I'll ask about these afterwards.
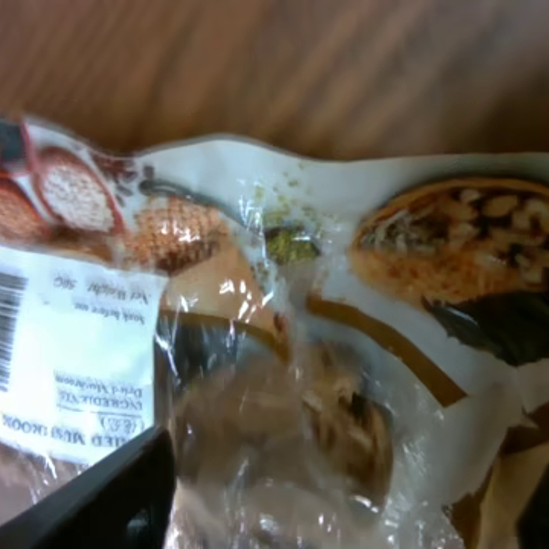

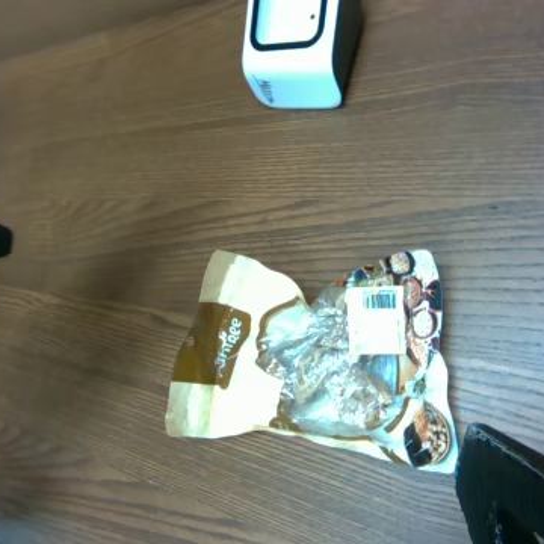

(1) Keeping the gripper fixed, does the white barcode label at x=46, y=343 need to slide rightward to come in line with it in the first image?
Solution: Yes
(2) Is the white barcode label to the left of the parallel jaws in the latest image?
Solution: No
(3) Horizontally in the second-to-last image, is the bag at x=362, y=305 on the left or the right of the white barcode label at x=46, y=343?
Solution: right
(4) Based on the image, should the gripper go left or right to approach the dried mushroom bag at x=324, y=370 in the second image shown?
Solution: right
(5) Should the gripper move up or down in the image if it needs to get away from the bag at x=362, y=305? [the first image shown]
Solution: down
